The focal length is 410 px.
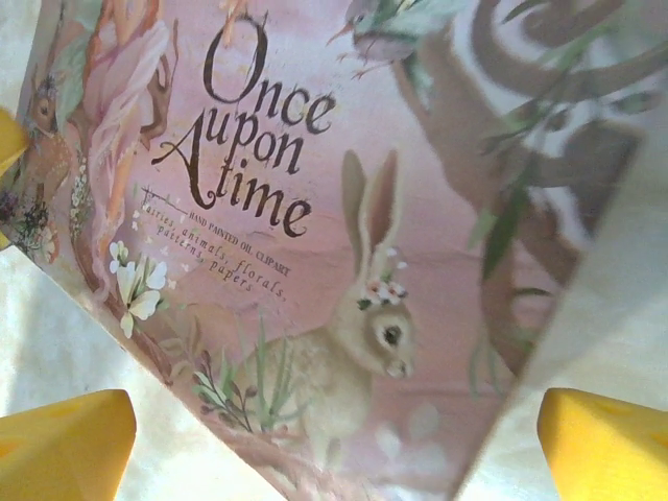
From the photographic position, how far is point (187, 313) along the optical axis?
0.442 feet

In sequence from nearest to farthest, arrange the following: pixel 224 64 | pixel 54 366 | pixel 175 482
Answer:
pixel 224 64 < pixel 175 482 < pixel 54 366

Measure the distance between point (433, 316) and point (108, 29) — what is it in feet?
0.548

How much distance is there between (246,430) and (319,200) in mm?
70

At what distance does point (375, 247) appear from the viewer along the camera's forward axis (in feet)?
0.329

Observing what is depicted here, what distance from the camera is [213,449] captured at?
0.244m

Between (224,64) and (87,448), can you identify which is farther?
(224,64)

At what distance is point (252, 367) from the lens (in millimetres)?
119

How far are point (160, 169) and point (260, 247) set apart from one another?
5.5 centimetres

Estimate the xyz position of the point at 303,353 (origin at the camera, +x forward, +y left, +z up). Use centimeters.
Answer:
(11.0, 0.8, -2.6)

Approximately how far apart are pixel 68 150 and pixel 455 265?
6.73 inches

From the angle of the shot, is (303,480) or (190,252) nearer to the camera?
(303,480)

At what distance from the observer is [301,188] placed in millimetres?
112

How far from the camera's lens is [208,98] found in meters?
0.133

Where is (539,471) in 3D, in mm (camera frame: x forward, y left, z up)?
(157, -79, -83)

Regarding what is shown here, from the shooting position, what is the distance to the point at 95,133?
16.5cm

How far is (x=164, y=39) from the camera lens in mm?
144

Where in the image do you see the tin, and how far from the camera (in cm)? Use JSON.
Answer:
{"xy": [313, 157], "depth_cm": 11.1}
